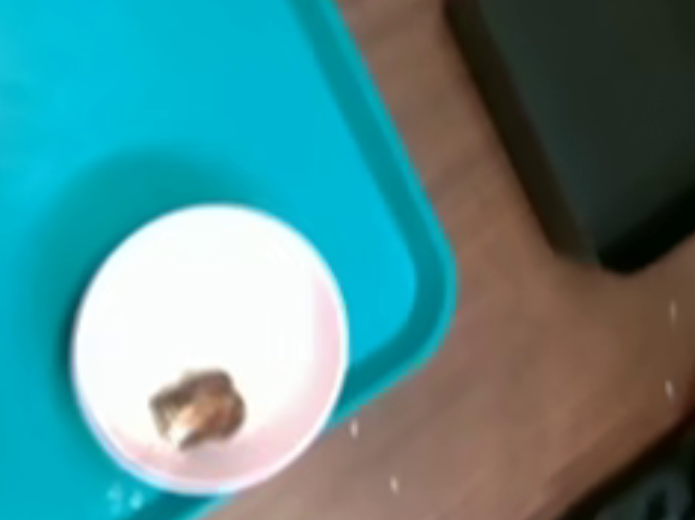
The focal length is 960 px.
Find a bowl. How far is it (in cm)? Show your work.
Position in the image: (211, 302)
Edge pixels: (109, 450), (312, 248)
Span in the image = √((312 - 109)² + (450 - 248)²) = 286 px
Real span ≈ 12.4 cm
Depth = focal length × real span / span in the image = 960 × 12.4 / 286 = 41.6 cm
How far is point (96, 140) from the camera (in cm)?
43.4
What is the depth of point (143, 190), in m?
0.442
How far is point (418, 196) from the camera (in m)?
0.485
